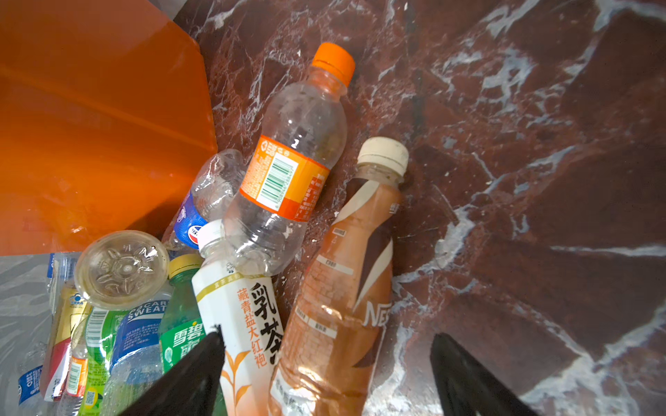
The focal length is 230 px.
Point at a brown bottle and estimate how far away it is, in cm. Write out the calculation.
Position in the image: (342, 288)
Edges: (306, 270), (391, 293)
Size in pixels = √((391 - 306)² + (293 - 270)²) = 88 px
Actual size ≈ 5.0 cm
Depth = focal length · actual size / size in pixels = 230 · 5.0 / 88 = 13.1 cm
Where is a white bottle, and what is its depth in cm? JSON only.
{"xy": [241, 316], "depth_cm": 16.6}
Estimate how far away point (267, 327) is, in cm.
17.2
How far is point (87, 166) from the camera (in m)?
0.184
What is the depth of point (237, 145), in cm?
26.8
